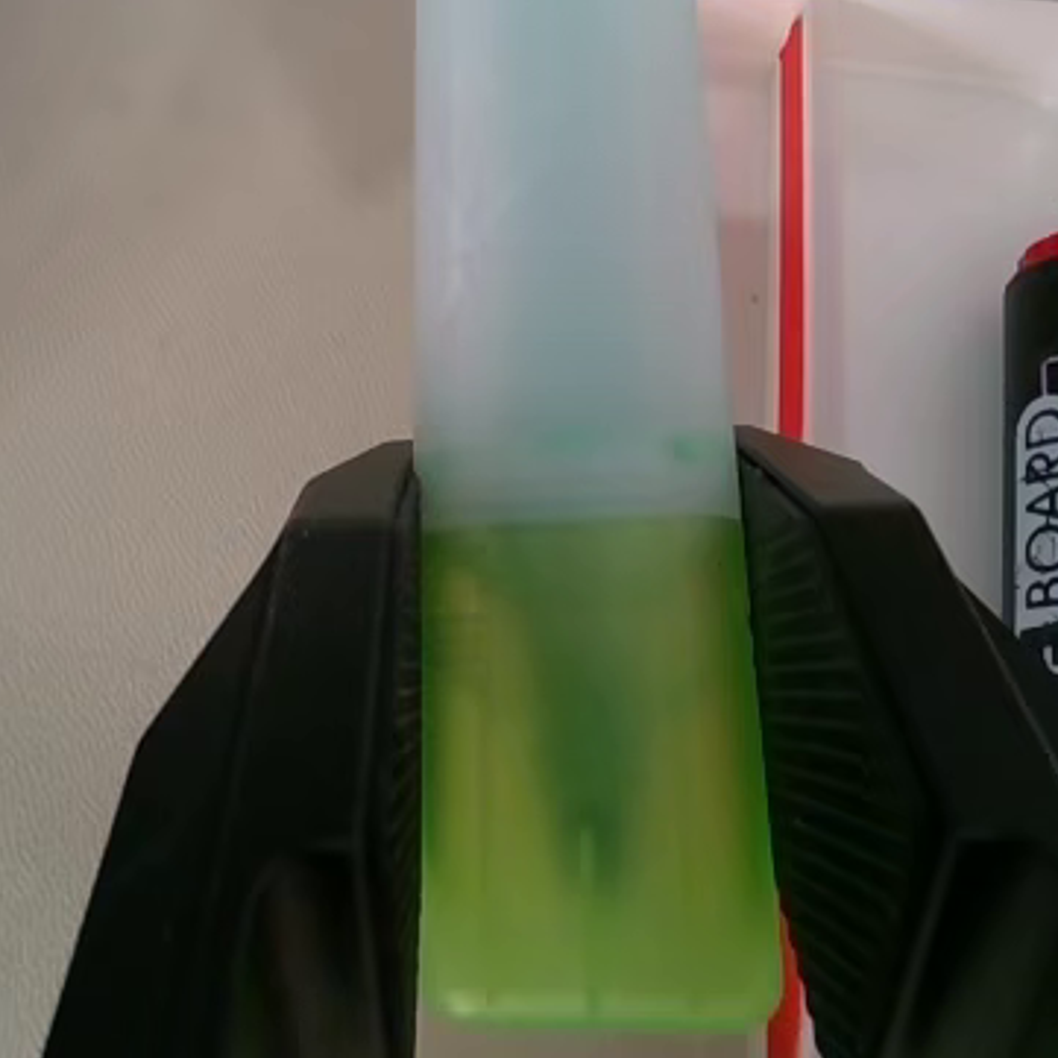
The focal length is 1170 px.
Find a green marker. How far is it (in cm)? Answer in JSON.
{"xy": [593, 789], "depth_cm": 8.3}
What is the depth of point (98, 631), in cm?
14.2
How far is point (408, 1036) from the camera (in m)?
0.066
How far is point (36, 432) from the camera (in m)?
0.154
